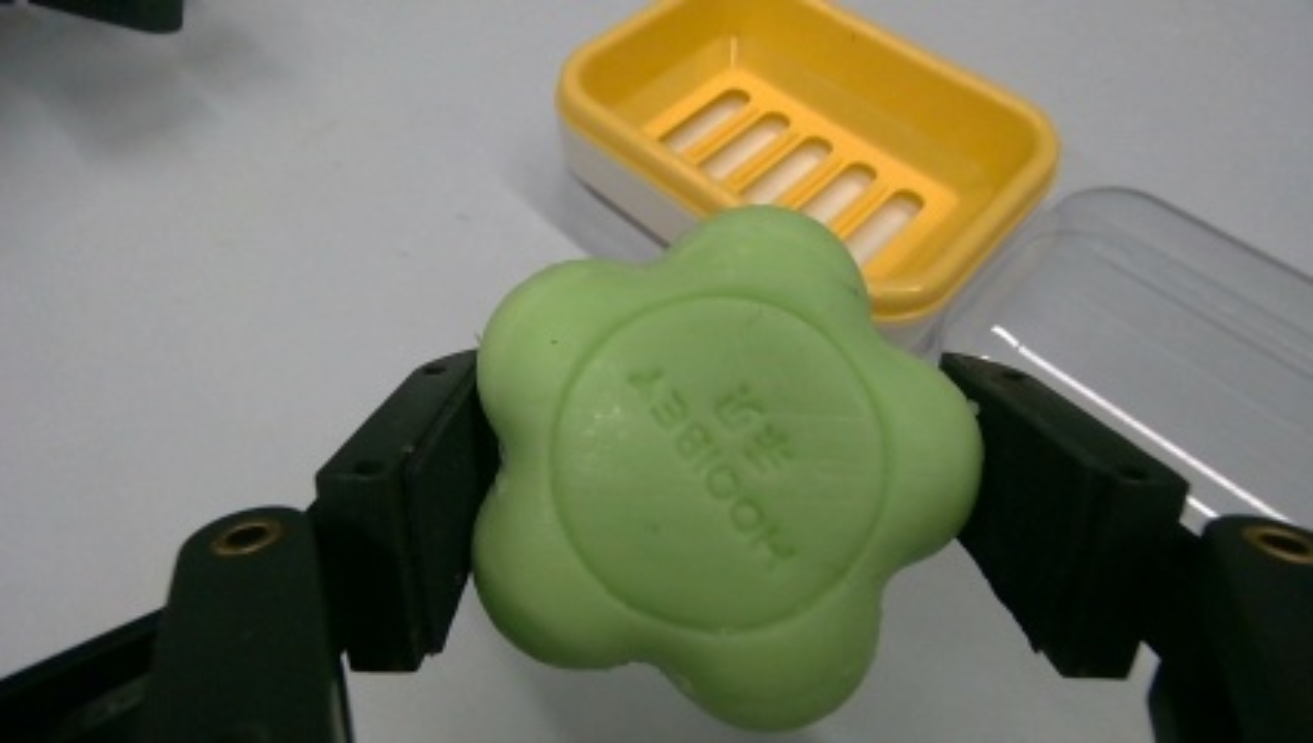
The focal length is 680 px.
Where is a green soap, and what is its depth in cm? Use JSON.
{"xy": [741, 450], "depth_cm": 6.9}
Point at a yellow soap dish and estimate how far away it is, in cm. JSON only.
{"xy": [741, 100], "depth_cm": 23.3}
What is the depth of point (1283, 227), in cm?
21.3
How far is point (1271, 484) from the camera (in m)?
0.169
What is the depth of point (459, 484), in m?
0.079
